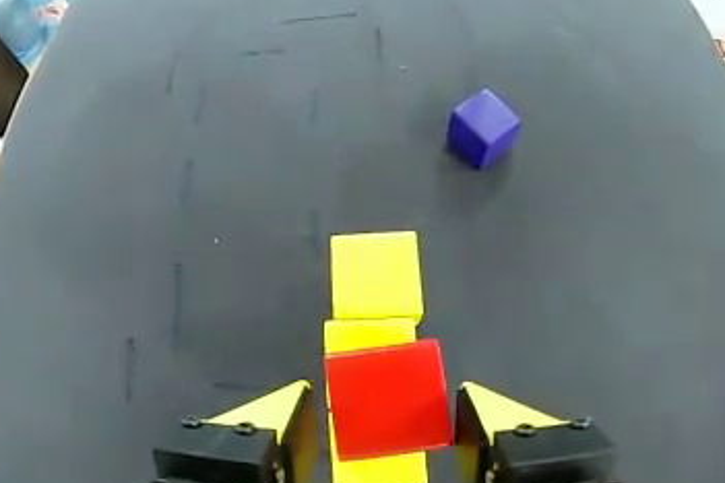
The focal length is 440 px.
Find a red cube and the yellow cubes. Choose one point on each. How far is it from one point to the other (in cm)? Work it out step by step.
Red cube: pixel (387, 399), depth ≈ 10.9 cm
Yellow cubes: pixel (376, 277), depth ≈ 14.8 cm
Offset in the image plane ≈ 2.9 cm
Depth offset = 14.8 - 10.9 = 3.9 cm
Distance = sqrt(offset in the image plane^2 + depth offset^2) = sqrt(2.9^2 + 3.9^2) = 4.9 cm
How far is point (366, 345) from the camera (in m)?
0.141
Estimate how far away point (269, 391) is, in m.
0.218
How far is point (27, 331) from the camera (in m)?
0.225
